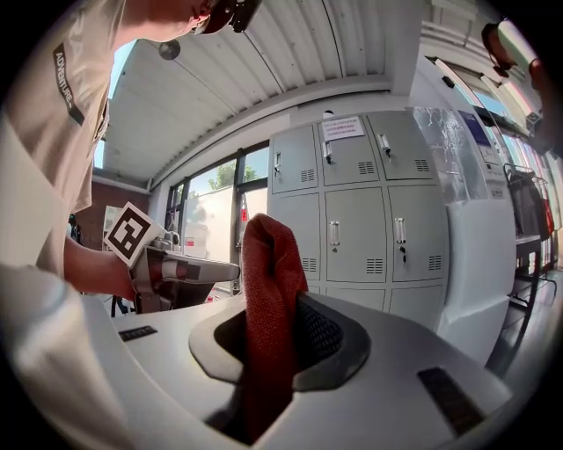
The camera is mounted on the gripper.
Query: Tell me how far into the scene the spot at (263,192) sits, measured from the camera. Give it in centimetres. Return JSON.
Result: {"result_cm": 173.7}
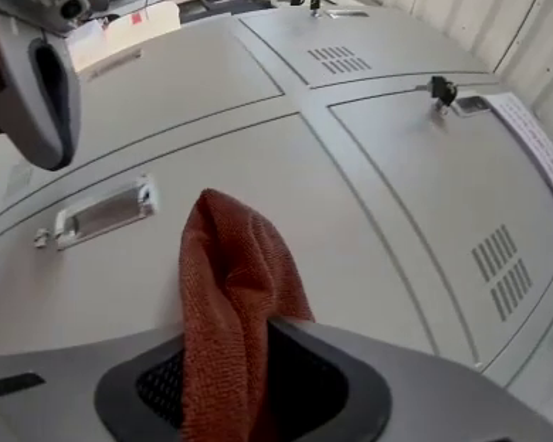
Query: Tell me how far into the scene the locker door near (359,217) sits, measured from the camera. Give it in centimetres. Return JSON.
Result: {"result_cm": 15.1}
